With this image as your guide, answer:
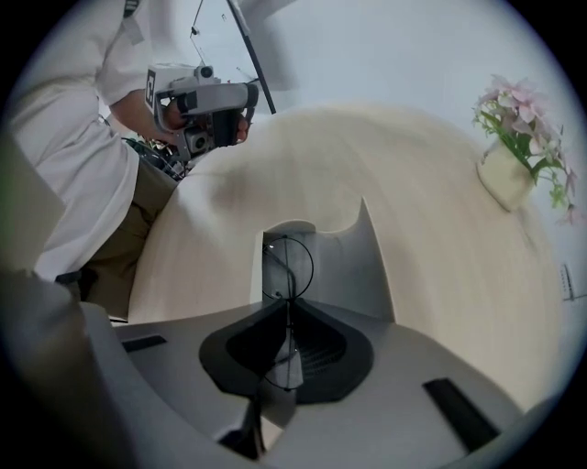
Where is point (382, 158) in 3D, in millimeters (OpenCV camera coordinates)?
(131, -112, 168)

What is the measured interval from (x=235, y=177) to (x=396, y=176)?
261 mm

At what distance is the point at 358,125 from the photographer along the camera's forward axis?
0.221 meters

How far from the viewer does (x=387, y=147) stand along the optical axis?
17.5 cm

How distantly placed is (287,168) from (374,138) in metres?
0.162

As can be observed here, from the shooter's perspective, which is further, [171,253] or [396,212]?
[171,253]

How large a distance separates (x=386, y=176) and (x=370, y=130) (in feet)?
0.434

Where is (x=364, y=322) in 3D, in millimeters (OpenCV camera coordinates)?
(44, 55, 72)

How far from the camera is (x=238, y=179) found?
23.1cm

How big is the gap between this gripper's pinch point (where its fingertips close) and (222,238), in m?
0.129

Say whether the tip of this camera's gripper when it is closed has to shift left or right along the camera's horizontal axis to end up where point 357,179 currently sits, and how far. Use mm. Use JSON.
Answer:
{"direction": "right", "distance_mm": 89}

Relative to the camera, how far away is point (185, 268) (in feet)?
0.590

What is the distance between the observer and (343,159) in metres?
0.184

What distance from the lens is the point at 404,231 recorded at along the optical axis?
121mm

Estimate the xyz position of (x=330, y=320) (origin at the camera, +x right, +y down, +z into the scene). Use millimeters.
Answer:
(23, 52, 75)

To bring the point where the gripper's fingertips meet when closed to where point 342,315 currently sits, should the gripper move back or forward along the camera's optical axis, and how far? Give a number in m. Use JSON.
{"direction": "back", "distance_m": 0.029}

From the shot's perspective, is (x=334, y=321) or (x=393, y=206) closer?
(x=334, y=321)

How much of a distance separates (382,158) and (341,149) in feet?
0.209

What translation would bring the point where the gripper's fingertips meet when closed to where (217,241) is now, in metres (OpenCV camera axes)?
(-0.101, -0.043, 0.077)

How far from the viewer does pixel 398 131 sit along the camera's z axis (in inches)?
7.48

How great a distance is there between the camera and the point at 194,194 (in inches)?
10.16

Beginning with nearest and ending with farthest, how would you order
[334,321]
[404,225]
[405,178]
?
[334,321] < [404,225] < [405,178]

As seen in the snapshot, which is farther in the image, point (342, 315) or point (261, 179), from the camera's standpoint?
point (261, 179)

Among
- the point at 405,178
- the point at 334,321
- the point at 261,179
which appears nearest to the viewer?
the point at 334,321

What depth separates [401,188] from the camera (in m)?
0.141

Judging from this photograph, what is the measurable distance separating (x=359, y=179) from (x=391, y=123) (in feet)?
0.668
